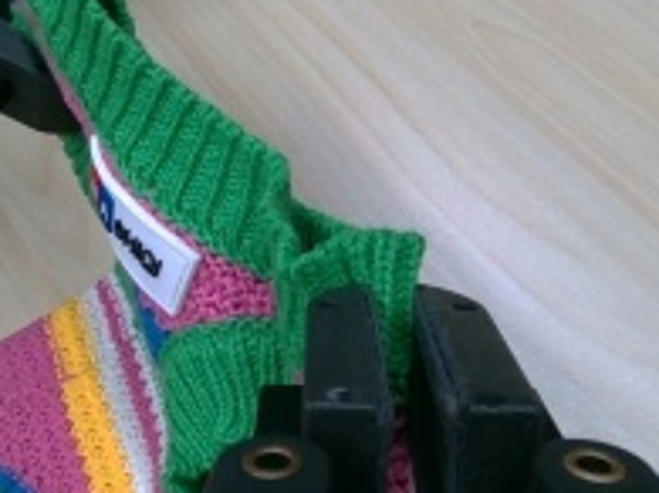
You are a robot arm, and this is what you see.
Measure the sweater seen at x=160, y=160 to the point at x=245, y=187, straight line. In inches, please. 0.7in
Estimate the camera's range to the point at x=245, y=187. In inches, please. 5.2in
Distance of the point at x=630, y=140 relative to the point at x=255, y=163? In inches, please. 7.2in
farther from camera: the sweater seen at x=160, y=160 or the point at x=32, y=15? The point at x=32, y=15
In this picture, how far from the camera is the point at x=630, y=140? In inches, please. 10.5in
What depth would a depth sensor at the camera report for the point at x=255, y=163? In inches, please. 5.2in
